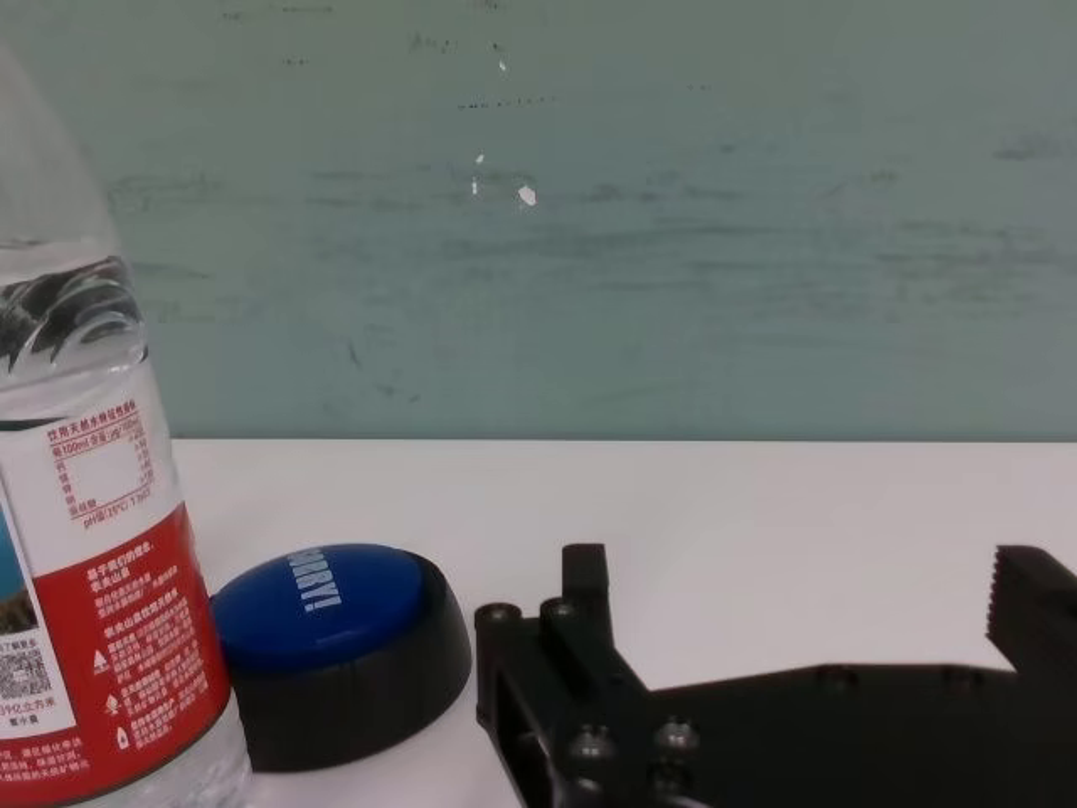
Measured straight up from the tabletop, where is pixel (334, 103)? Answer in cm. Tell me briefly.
Its height is 17.2 centimetres.
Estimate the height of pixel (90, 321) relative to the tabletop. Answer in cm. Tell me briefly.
Its height is 14.0 centimetres.
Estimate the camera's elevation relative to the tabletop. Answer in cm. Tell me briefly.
The camera is at 18.3 centimetres.
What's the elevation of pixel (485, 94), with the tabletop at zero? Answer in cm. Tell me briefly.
Its height is 17.0 centimetres.
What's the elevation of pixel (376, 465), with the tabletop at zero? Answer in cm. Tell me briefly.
Its height is 0.0 centimetres.
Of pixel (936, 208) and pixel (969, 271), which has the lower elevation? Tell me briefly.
Pixel (969, 271) is lower.
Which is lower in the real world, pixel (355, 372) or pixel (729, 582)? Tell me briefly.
Pixel (729, 582) is lower.
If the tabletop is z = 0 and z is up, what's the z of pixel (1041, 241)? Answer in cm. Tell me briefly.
Its height is 9.0 centimetres.
